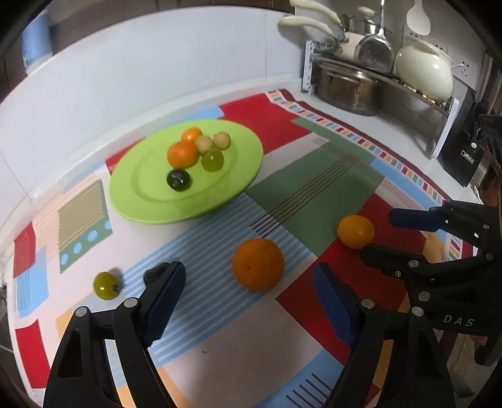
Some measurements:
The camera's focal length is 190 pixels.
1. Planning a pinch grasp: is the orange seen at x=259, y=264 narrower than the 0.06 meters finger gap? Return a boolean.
true
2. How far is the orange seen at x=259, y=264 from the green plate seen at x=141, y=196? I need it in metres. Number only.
0.168
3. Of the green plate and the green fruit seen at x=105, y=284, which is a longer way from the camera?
green plate
